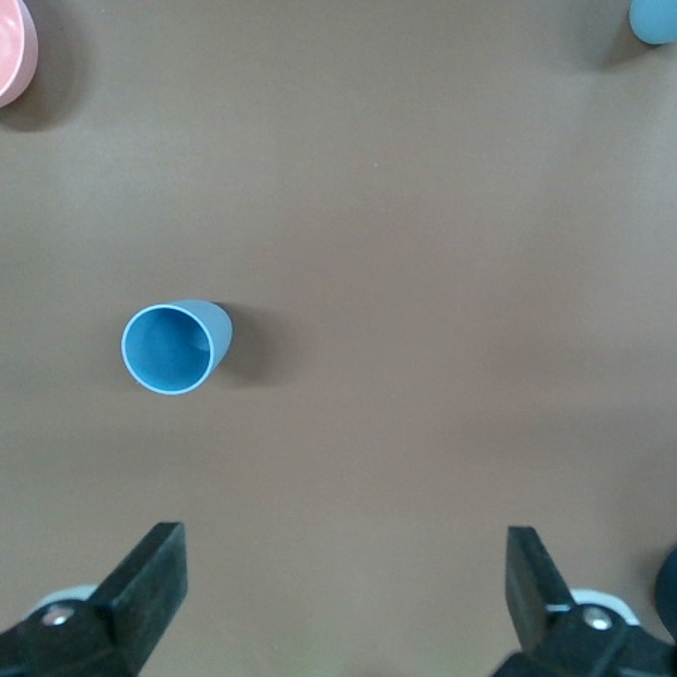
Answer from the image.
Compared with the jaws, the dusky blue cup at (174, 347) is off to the left.
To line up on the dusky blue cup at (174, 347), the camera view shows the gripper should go up.
